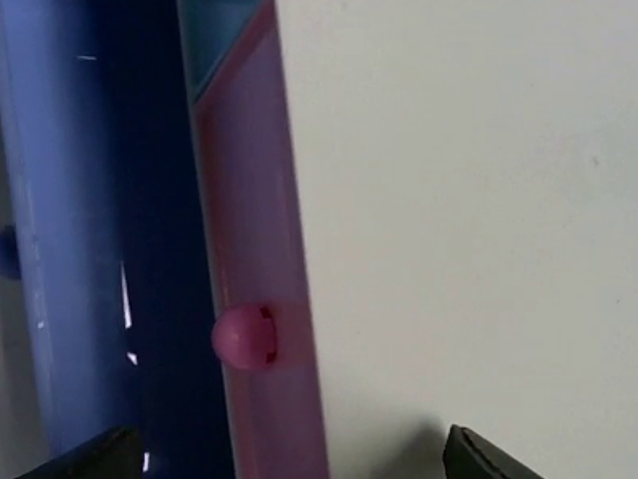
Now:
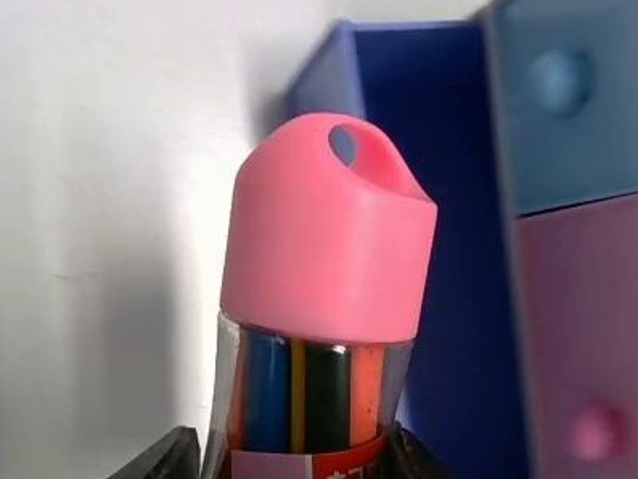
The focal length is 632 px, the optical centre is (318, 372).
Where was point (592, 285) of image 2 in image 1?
[239, 152]
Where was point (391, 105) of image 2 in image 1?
[119, 15]
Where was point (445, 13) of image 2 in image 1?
out of view
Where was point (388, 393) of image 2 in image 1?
moved
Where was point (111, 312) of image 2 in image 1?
out of view
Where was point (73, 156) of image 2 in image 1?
out of view
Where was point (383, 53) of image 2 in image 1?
out of view
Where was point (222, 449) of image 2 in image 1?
moved
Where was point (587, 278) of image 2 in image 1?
[235, 146]
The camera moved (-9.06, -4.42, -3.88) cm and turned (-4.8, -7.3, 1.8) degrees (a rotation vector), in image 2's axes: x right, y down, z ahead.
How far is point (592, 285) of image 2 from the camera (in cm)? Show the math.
Same point in image 1: (239, 152)
Lens distortion: small
With the camera's turn undone = (239, 152) rotated by (4.8, 7.3, -1.8) degrees = (311, 94)
Disparity in x = 311 - 592 = -281 px
Pixels from centre = 311 - 318 = -7 px
Depth = (focal length × move right - pixels from centre × move ahead) / disparity = (632 × (-9.06) - (-7) × (-3.88)) / (-281) = (-5725.92 - 27.16) / (-281) = -5753.08 / (-281) = 20.5 cm
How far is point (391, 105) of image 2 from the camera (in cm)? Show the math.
Same point in image 1: (119, 15)
Lens distortion: small
With the camera's turn undone = (119, 15) rotated by (4.8, 7.3, -1.8) degrees = (185, -39)
Disparity in x = 185 - 391 = -206 px
Pixels from centre = 185 - 318 = -133 px
Depth = (focal length × move right - pixels from centre × move ahead) / disparity = (632 × (-9.06) - (-133) × (-3.88)) / (-206) = (-5725.92 - 516.04) / (-206) = -6241.96 / (-206) = 30.3 cm
